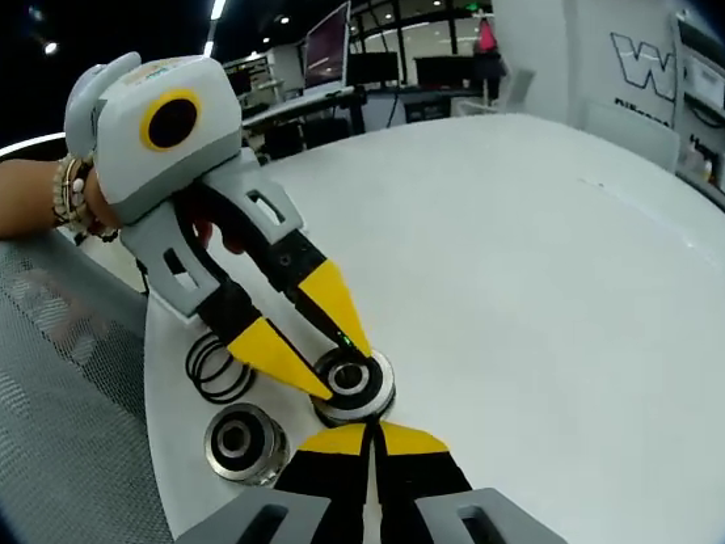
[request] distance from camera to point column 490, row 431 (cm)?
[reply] approx. 10.6 cm
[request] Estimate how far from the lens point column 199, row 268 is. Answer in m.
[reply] approx. 0.108 m
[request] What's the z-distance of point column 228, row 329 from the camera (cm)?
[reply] approx. 10.4 cm
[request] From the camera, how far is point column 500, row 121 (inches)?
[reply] approx. 25.2 in
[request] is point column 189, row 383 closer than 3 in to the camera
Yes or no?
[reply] no
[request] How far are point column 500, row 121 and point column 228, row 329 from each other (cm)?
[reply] approx. 83.6 cm
